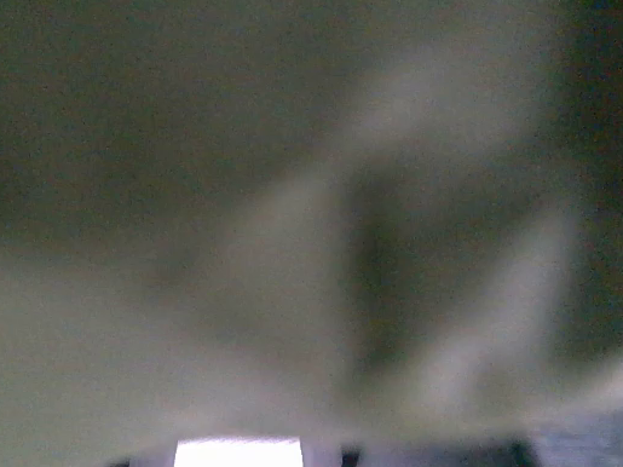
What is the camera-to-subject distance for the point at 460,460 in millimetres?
42

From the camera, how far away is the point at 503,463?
3.6 cm

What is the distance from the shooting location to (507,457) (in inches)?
1.41

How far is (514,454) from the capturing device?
0.115ft
